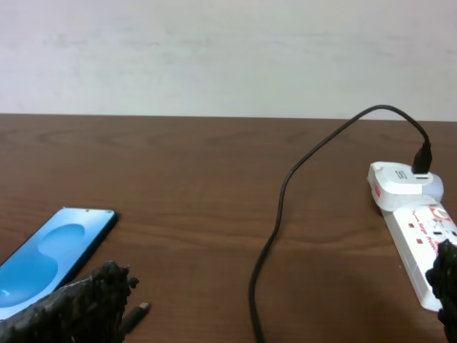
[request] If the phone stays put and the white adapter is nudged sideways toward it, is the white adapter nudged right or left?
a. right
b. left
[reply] b. left
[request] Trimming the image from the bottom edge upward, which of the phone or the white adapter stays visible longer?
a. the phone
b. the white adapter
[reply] b. the white adapter
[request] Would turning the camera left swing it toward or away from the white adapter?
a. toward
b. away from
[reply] b. away from
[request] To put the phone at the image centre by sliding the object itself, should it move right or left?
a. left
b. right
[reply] b. right
